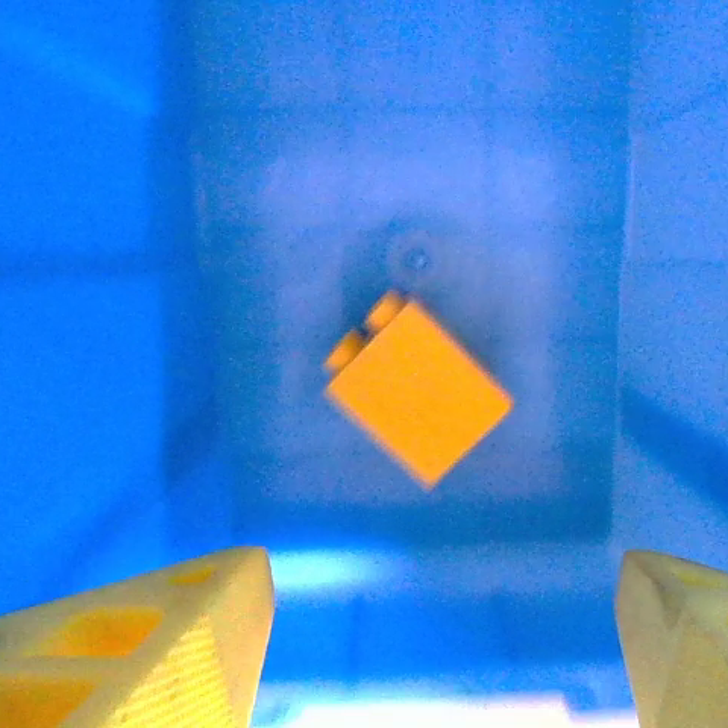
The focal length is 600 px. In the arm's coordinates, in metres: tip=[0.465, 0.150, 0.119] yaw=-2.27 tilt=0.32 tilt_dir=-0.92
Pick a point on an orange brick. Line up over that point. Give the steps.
Orange brick: at (419, 387)
Where the gripper would land: (427, 455)
Error right in the picture ~ -0.002 m
Error up in the picture ~ 0.018 m
Picture right, in the arm's axes = (cos(yaw), sin(yaw)) = (cos(-2.27), sin(-2.27)) = (-0.644, -0.765)
Picture up, in the arm's axes = (-sin(yaw), cos(yaw)) = (0.765, -0.644)
Move = error right * picture right + error up * picture up = -0.002 * (-0.644, -0.765) + 0.018 * (0.765, -0.644) = (0.015, -0.010) m
Goal = tip + move = (0.465, 0.150) + (0.015, -0.010) = (0.480, 0.140) m
Distance to move = sqrt(0.015**2 + (-0.010)**2) = 0.018 m
Lined up before moving (within 0.02 m)? 0.018 < 0.02, so yes
